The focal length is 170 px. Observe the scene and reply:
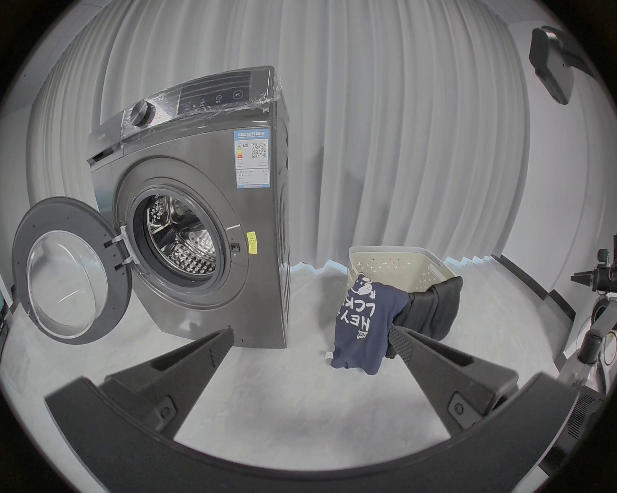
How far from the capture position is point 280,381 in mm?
487

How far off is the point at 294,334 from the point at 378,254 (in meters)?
0.490

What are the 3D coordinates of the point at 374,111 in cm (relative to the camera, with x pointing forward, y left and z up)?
(63.5, -31.8, 65.2)

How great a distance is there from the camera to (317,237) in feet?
3.194

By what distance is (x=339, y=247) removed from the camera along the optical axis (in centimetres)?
108.0

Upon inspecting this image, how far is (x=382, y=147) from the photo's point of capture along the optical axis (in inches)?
31.04

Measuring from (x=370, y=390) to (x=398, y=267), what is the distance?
507mm

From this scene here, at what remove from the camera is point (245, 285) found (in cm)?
42.1

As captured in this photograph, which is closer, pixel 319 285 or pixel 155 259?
pixel 155 259

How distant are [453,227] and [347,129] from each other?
1.022m

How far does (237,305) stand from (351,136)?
917mm

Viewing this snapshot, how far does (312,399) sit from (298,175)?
38.61 inches

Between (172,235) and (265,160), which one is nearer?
(265,160)

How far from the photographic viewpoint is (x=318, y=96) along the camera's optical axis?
633 mm

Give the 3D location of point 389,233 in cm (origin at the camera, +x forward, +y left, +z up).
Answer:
(97.3, -50.0, 7.9)

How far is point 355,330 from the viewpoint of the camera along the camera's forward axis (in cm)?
45.2

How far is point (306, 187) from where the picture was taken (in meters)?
0.894

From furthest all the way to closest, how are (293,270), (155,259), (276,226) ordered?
(293,270) → (155,259) → (276,226)

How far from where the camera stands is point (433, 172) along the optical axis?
82.9 cm

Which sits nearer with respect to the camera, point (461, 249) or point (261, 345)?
point (261, 345)

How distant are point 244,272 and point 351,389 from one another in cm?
53.3

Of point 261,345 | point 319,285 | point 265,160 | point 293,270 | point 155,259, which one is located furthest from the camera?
point 293,270

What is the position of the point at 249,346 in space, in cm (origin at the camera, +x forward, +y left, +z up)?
(57.3, 22.8, -39.1)
